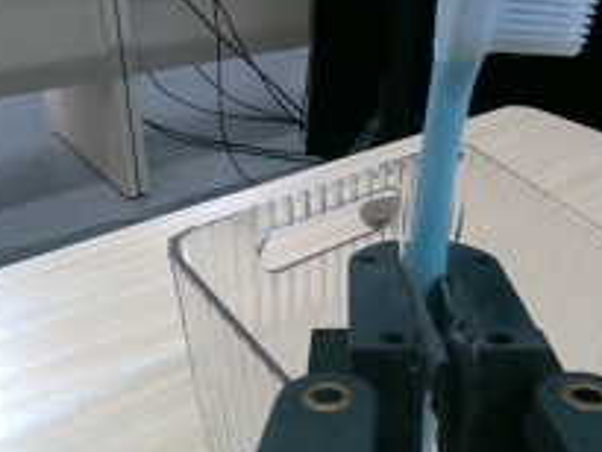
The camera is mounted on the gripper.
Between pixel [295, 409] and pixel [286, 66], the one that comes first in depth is pixel [295, 409].
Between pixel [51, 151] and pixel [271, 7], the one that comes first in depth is pixel [271, 7].
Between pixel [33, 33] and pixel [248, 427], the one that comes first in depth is pixel [248, 427].
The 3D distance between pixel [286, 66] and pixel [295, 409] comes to 1.7 metres.
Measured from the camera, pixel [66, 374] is 0.3 metres away.
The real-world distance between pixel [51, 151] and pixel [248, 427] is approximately 1.9 metres.
